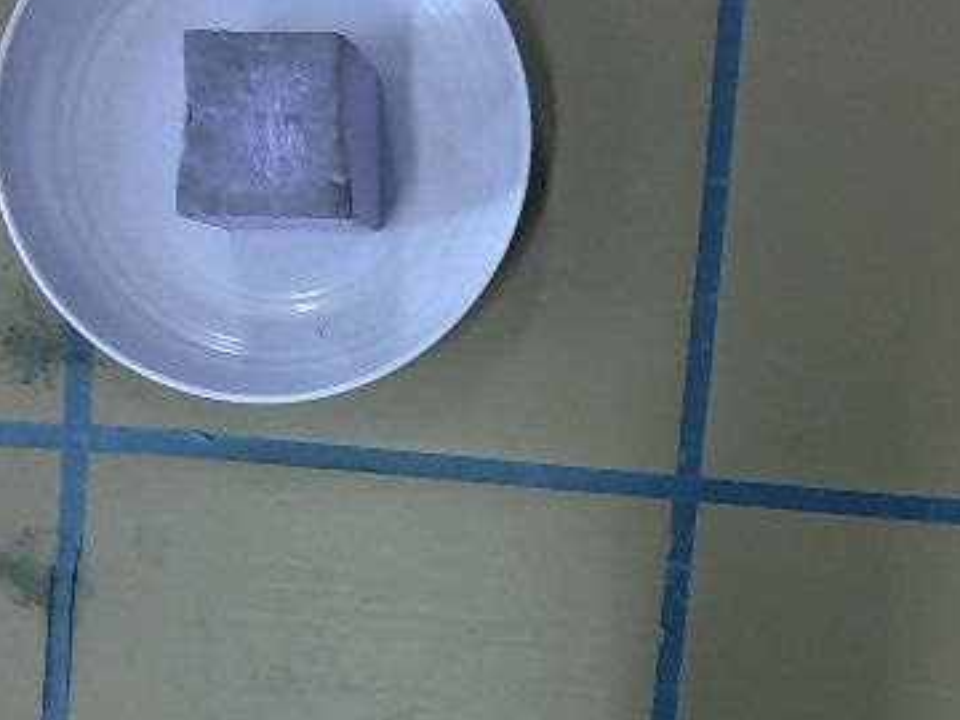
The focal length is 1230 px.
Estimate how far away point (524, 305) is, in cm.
48.7
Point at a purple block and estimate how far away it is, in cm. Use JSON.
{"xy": [286, 105], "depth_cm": 41.7}
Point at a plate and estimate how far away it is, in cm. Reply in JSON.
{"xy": [273, 316], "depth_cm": 47.9}
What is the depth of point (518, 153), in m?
0.463
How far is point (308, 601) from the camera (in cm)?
49.2
